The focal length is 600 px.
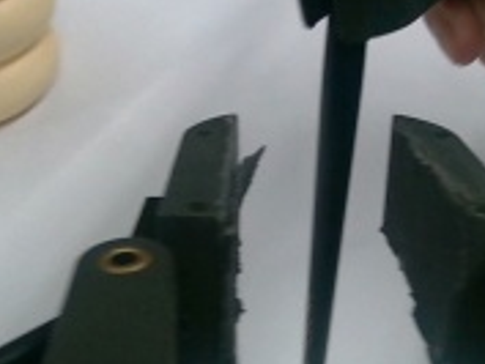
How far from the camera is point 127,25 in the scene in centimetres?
35.5

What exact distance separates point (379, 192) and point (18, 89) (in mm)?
176

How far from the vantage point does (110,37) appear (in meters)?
0.345

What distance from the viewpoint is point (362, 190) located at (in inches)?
11.29

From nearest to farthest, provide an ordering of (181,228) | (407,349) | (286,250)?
(181,228), (407,349), (286,250)

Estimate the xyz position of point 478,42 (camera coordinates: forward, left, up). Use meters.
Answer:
(0.183, -0.075, 0.044)

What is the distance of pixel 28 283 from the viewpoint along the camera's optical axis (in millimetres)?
230

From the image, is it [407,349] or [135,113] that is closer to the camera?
[407,349]

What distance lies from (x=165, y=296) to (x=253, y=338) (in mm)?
168

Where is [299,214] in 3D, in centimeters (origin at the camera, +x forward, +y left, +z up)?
(27.1, -2.6, -1.4)

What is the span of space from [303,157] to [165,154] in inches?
2.66

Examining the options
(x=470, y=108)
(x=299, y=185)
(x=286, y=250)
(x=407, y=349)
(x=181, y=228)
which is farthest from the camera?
(x=470, y=108)

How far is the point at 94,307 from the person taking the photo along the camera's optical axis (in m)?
0.065

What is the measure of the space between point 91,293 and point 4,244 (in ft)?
0.625

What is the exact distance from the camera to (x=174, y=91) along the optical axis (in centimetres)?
31.8

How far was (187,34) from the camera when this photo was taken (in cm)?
35.7

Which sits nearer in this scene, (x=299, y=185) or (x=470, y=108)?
(x=299, y=185)

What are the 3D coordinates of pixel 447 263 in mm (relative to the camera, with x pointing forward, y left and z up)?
(75, -26, -10)

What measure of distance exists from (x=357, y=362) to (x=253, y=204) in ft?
0.272

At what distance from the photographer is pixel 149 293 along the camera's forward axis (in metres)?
0.066

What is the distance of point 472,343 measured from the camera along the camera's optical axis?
0.075 meters

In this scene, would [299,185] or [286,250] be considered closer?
[286,250]

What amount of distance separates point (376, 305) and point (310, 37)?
0.194m
